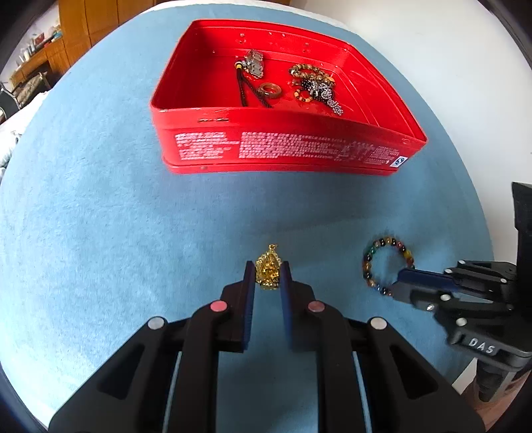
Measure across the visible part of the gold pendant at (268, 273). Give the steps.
Real size ~ 2.6 cm
Edge pixels: (268, 248), (268, 289)
Size in the image = 289 - 248 = 41 px
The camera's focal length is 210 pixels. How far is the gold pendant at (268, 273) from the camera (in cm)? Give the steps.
Depth = focal length * real size / size in the image = 210 * 2.6 / 41 = 13.3 cm
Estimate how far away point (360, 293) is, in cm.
14.7
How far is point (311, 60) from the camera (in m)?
0.259
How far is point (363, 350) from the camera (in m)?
0.060
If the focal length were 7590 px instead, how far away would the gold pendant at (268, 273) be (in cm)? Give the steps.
Depth = focal length * real size / size in the image = 7590 * 2.6 / 41 = 481.3 cm
